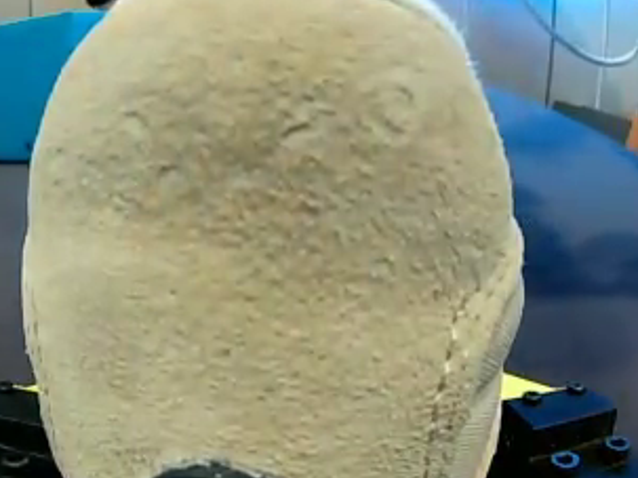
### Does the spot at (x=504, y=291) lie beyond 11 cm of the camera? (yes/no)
no

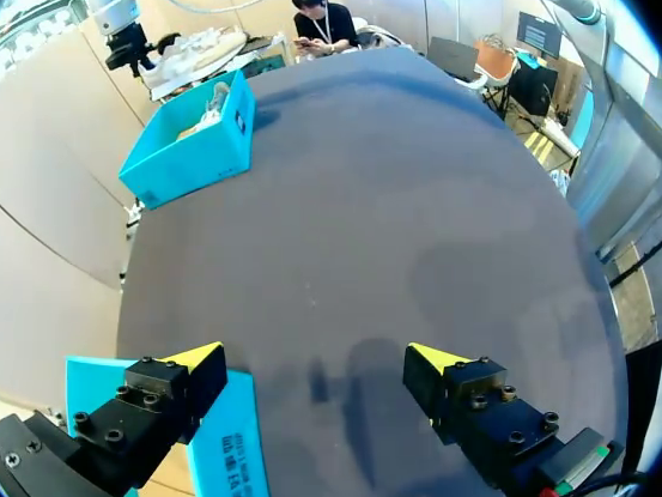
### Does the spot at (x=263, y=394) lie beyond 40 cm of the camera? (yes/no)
no

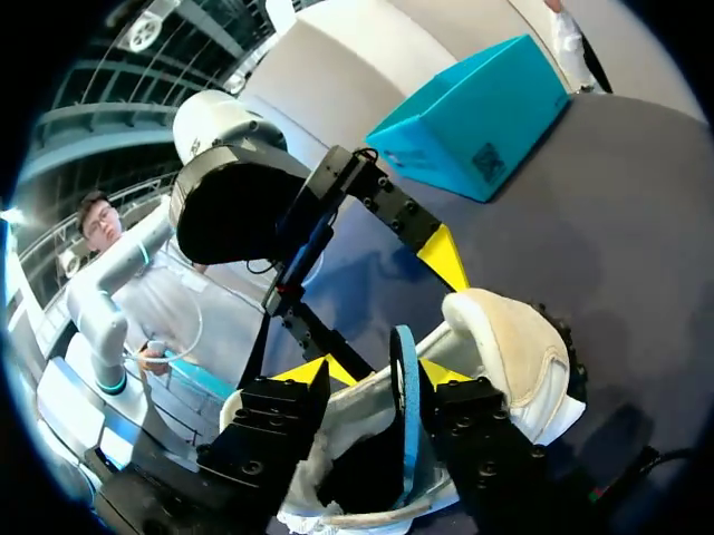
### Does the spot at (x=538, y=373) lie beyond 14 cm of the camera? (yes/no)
no

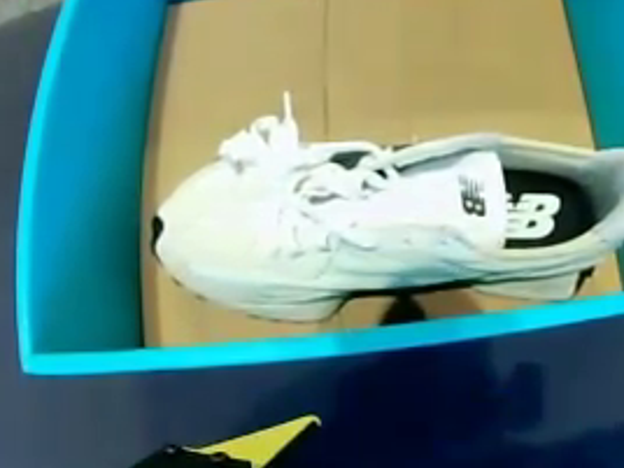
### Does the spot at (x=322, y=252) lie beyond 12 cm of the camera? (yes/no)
yes

